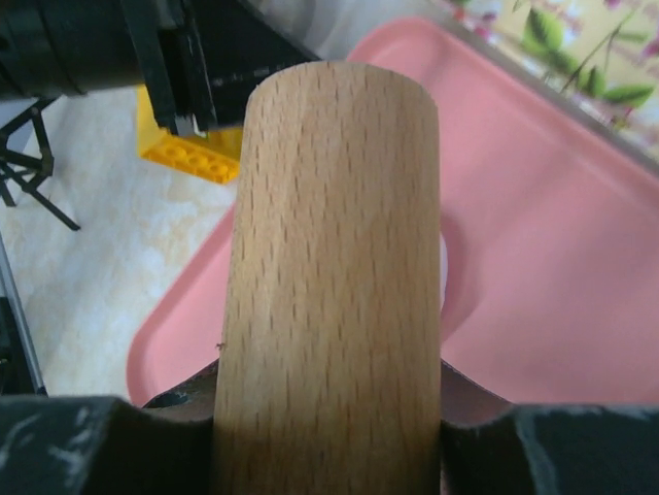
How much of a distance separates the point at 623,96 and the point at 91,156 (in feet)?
1.499

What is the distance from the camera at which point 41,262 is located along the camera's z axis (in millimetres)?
480

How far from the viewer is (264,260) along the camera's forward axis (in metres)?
0.064

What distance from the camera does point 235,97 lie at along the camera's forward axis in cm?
22.7

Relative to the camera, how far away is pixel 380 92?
7.2cm

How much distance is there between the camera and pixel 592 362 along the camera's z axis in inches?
6.47

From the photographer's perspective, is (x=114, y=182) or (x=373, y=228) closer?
(x=373, y=228)

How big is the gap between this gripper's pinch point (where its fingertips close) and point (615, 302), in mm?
107

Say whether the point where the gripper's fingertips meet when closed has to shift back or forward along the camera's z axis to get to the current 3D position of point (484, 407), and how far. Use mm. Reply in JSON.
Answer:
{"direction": "back", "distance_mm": 82}

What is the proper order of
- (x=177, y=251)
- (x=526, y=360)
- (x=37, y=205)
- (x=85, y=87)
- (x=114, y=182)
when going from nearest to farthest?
(x=526, y=360), (x=85, y=87), (x=177, y=251), (x=114, y=182), (x=37, y=205)

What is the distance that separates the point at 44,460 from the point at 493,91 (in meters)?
0.219

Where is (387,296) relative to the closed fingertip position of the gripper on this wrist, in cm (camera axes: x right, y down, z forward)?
(0.6, -1.5, -8.9)

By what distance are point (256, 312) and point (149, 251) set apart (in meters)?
0.327

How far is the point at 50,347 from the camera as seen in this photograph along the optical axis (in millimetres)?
433

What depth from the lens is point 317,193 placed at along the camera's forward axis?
2.56 inches

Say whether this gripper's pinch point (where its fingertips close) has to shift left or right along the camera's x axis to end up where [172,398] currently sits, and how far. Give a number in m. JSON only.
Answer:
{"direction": "left", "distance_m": 0.027}

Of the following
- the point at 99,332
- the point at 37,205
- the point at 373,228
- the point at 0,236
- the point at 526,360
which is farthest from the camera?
the point at 0,236

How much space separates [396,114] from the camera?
71mm

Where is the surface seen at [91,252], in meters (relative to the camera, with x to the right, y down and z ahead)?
(-0.220, 0.004, 0.419)

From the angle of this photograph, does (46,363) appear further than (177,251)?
Yes

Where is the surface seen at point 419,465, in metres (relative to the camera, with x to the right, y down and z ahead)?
(0.010, 0.025, 0.050)

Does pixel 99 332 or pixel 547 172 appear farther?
pixel 99 332

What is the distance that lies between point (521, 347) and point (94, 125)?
0.459 metres

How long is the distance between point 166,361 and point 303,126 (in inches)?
11.39

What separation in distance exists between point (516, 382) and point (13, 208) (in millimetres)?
606

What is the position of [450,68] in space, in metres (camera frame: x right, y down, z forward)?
(0.061, -0.090, 0.223)

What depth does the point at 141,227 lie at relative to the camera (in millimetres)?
374
